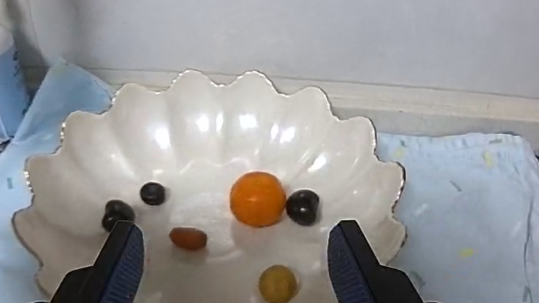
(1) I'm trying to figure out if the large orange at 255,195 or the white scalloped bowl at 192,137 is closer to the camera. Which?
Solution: the large orange
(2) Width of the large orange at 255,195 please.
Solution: 4.4 cm
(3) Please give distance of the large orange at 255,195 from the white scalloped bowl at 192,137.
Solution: 10.8 cm
